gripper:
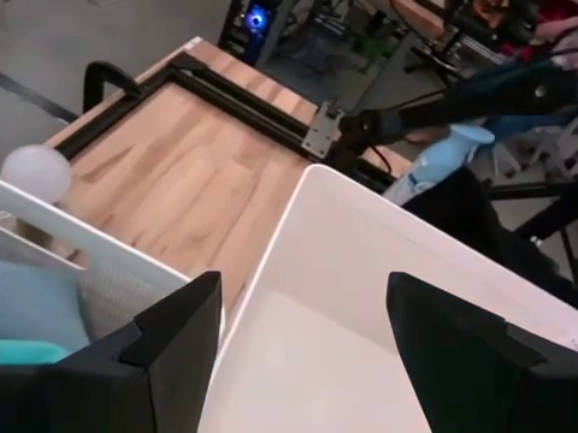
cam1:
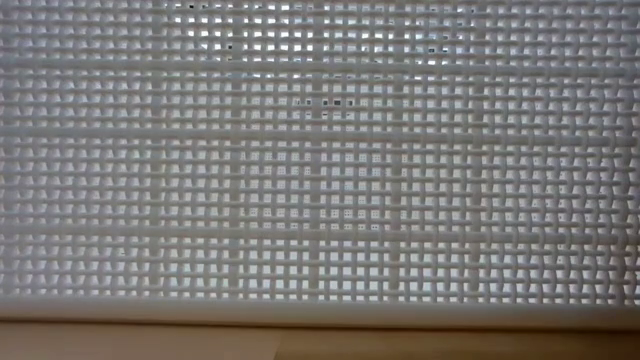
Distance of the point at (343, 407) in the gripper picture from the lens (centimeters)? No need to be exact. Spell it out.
Forty-five centimetres
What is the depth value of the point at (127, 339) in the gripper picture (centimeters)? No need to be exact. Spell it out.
Six centimetres
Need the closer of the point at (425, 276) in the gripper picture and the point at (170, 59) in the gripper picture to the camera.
The point at (425, 276) in the gripper picture
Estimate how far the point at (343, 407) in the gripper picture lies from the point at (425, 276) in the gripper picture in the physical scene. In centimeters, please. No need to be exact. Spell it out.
Eighteen centimetres
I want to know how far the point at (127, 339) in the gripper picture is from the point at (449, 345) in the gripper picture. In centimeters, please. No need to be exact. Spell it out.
Six centimetres
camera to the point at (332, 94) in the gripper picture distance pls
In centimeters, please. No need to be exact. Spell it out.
Two hundred forty-one centimetres
